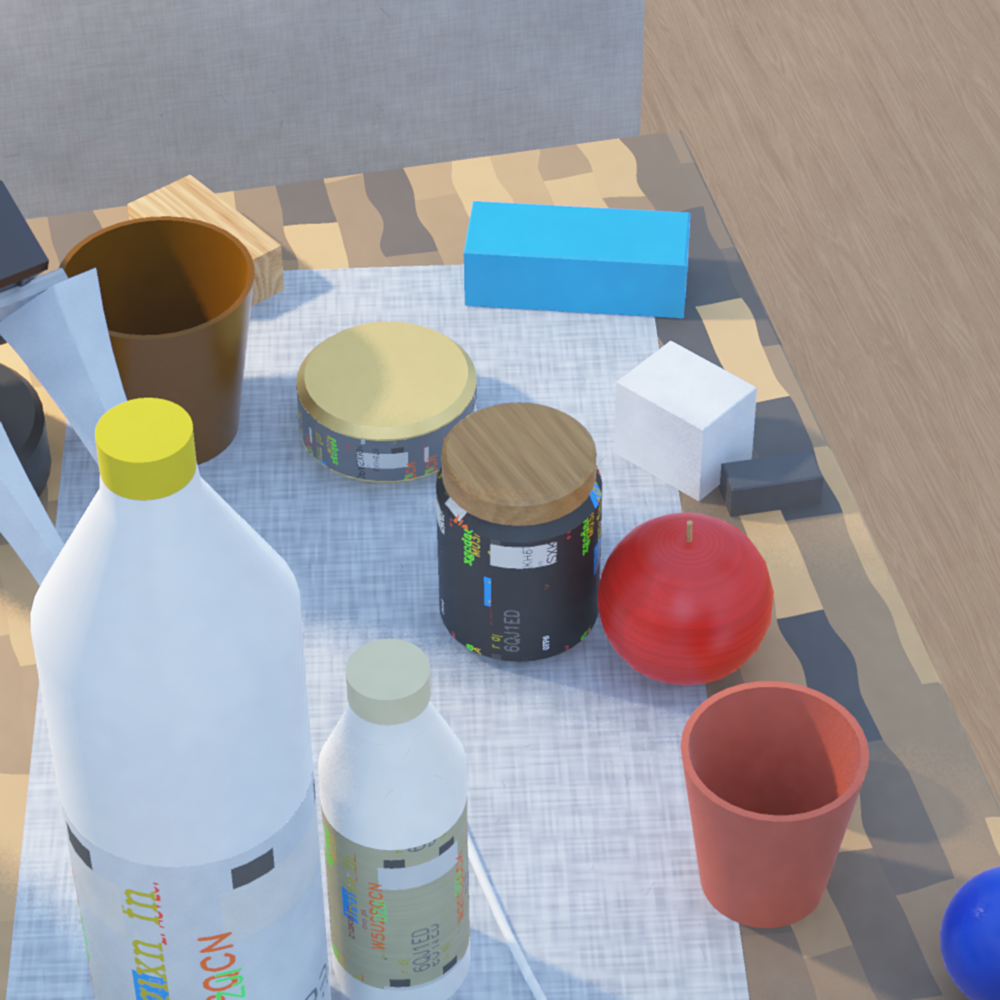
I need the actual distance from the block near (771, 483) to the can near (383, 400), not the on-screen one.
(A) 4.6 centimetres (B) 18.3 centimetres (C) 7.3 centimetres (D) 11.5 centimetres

(B)

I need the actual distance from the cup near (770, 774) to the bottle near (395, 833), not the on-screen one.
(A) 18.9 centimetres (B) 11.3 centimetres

(A)

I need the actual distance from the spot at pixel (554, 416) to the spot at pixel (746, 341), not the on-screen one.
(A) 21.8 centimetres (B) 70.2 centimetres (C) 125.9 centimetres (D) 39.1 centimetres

(A)

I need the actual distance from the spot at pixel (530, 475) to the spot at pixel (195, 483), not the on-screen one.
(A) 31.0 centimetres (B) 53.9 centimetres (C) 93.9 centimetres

(A)

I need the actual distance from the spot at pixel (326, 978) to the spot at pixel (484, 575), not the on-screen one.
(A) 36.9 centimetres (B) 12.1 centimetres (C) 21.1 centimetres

(C)

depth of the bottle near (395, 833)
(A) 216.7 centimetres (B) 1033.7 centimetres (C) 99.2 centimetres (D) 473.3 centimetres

(C)

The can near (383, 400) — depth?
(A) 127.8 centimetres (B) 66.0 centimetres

(A)

